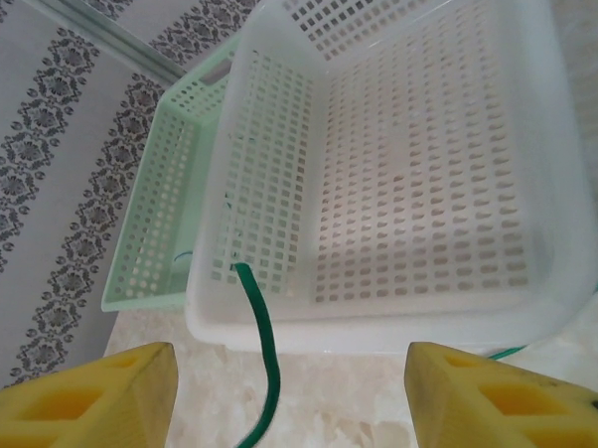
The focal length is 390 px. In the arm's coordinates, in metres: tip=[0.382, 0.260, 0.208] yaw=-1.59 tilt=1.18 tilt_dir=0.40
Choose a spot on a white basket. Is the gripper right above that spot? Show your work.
White basket: pixel (398, 190)
Spot straight below the gripper: (539, 410)
Error right in the image ≈ -0.053 m
Error up in the image ≈ 0.170 m
Image right, in the arm's axes = (cos(yaw), sin(yaw)) = (cos(-1.59), sin(-1.59)) = (-0.019, -1.000)
Image up, in the arm's axes = (-sin(yaw), cos(yaw)) = (1.000, -0.019)
Move = error right · image right + error up · image up = -0.053 · (-0.019, -1.000) + 0.170 · (1.000, -0.019) = (0.171, 0.050) m
New position = tip + move = (0.382, 0.260) + (0.171, 0.050) = (0.553, 0.310) m
Length of the move = √(0.171² + 0.050²) = 0.178 m
Lined up (within 0.02 m)? 0.178 ≥ 0.02, so no
